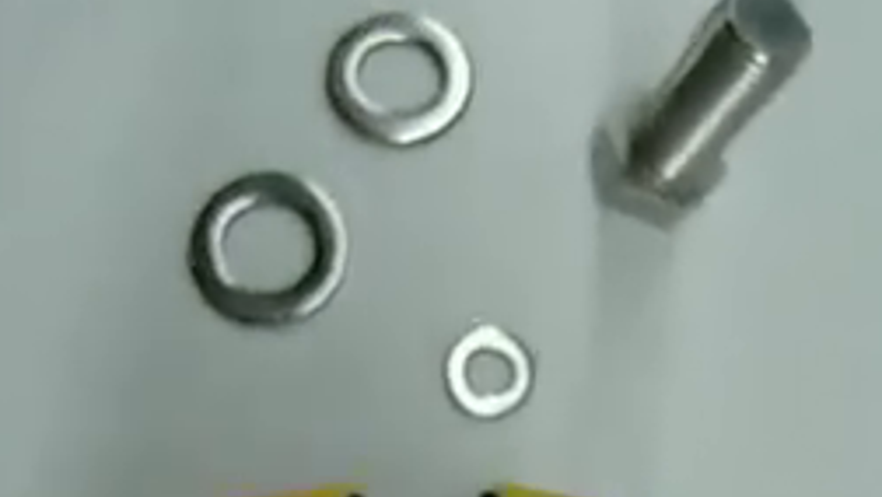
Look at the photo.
Placing a thin print of this photo face down on a lightbox and looking down through the paper, which side would the large bolt near 715,103 appear on: left or right? left
Would a left-to-right scan of this photo reach the large bolt near 715,103 before the small washer near 491,369? no
A horizontal line sweeps down the photo from the top edge. Which of the large bolt near 715,103 or the small washer near 491,369 does it touch first? the large bolt
